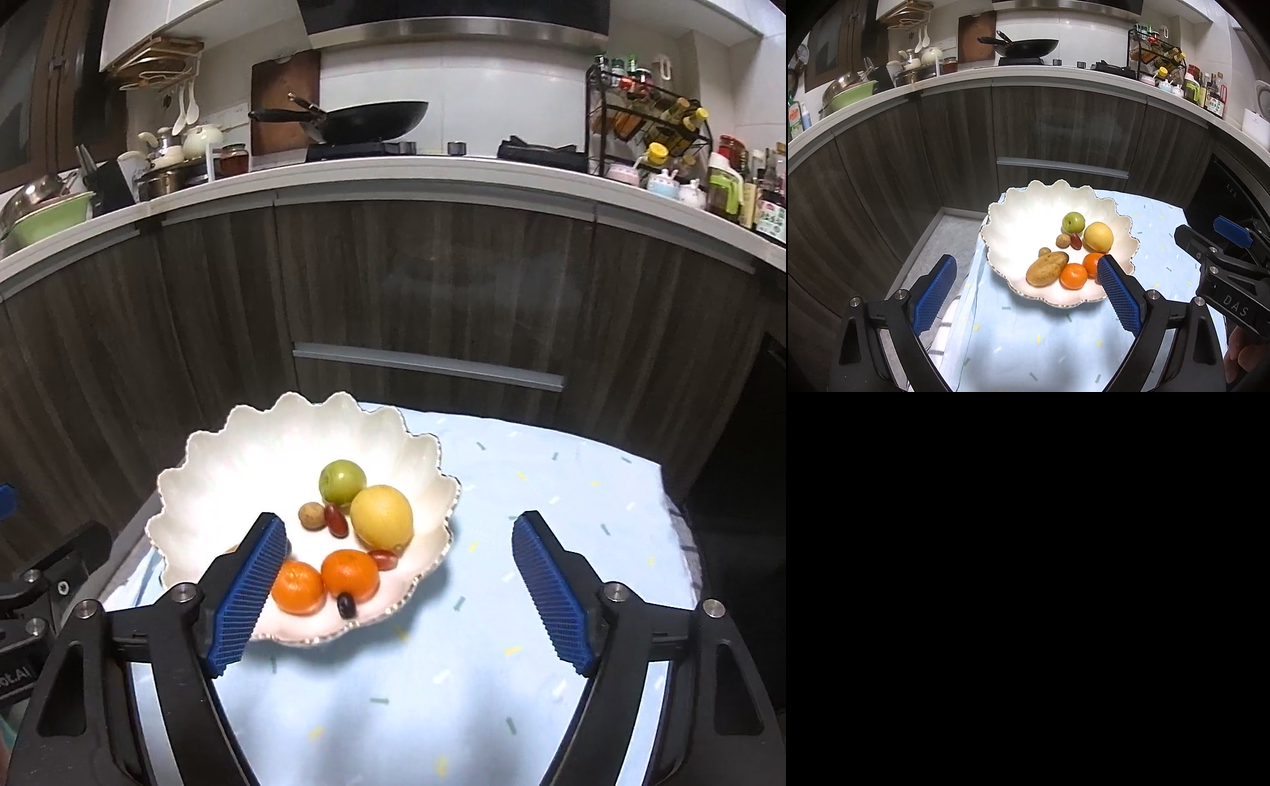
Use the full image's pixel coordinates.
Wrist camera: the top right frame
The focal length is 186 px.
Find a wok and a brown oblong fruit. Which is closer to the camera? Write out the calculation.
Wok: pixel (1025, 47), depth ≈ 60.3 cm
Brown oblong fruit: pixel (1047, 268), depth ≈ 27.6 cm
Depths: 27.6 < 60.3
Closer to the camera: brown oblong fruit
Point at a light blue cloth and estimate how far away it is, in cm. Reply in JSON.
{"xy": [1037, 341], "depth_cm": 22.3}
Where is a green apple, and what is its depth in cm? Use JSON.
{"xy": [1073, 222], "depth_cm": 35.4}
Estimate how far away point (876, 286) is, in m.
0.53
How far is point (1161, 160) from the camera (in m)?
0.63
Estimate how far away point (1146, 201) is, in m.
0.47
